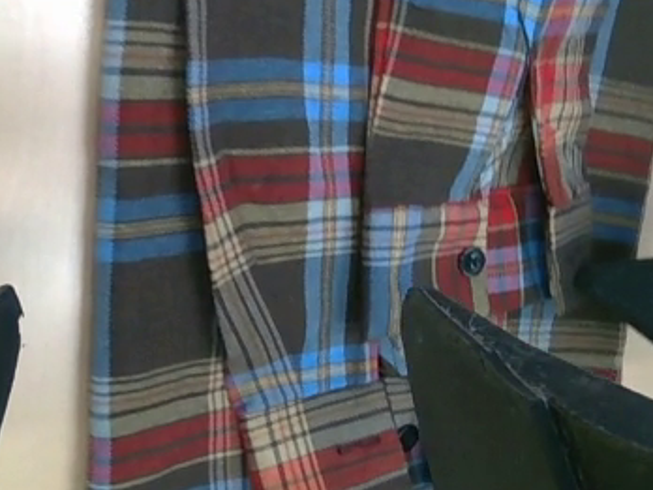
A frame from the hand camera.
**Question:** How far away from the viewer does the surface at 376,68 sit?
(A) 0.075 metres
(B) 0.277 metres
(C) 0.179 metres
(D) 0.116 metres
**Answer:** (B) 0.277 metres

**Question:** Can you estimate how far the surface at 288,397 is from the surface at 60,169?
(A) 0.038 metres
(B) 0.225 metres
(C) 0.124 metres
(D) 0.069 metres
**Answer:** (C) 0.124 metres

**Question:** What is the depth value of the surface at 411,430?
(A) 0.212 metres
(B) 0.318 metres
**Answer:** (B) 0.318 metres

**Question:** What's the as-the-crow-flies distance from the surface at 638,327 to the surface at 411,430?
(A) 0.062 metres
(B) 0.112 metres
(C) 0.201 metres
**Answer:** (B) 0.112 metres

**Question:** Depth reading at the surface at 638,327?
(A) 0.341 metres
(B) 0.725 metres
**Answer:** (A) 0.341 metres

